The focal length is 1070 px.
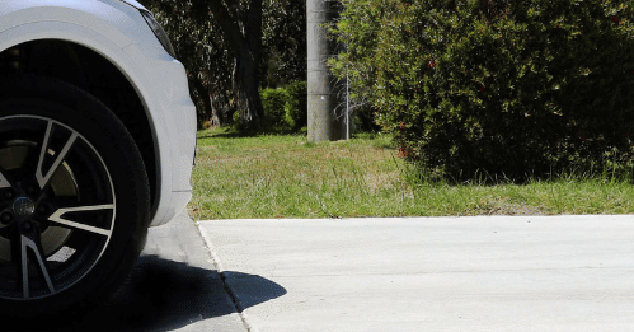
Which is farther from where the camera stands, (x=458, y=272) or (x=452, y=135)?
(x=452, y=135)

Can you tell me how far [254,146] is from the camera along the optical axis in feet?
53.3

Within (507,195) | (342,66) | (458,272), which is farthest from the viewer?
(342,66)

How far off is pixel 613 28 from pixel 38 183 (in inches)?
226

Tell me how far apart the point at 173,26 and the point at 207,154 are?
1715 cm

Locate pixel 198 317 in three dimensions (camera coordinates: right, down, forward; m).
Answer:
(-0.42, 0.54, 3.80)

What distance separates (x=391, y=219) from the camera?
6255mm

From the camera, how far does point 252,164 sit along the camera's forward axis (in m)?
11.5

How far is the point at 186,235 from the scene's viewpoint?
566 centimetres

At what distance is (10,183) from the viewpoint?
351 centimetres

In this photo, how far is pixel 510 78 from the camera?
26.4 ft

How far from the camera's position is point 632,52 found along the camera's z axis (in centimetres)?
838

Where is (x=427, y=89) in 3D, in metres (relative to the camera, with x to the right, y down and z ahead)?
(0.81, -0.57, 8.23)

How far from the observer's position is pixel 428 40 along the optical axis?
27.1ft

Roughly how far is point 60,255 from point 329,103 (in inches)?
411

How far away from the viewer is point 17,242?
3.53 m

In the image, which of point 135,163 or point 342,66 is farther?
point 342,66

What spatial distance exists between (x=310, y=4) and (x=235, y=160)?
2865 millimetres

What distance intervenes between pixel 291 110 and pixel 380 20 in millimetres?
21903

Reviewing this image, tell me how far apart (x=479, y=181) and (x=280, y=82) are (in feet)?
118

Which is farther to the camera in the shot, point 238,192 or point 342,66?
point 342,66

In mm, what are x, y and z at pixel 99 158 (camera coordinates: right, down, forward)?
(-748, -28, 3637)

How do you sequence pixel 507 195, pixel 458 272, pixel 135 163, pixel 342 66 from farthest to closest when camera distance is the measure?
pixel 342 66 > pixel 507 195 > pixel 458 272 > pixel 135 163
